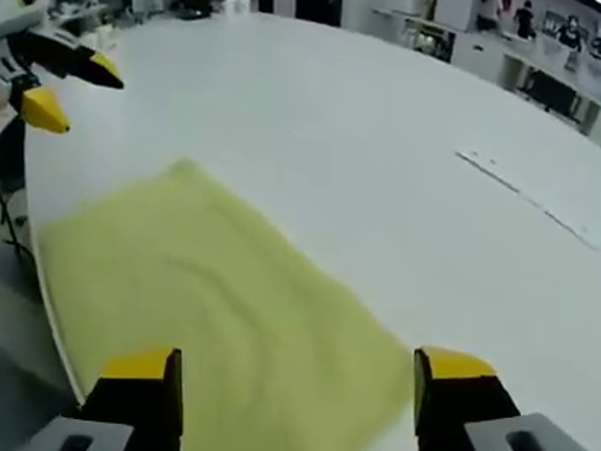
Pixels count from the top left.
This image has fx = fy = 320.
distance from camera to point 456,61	191.6 cm
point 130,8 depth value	395.8 cm
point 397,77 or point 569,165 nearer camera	point 569,165
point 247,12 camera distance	137.8 cm
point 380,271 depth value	29.2 cm
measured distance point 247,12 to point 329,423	173.7 cm
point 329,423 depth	18.5 cm
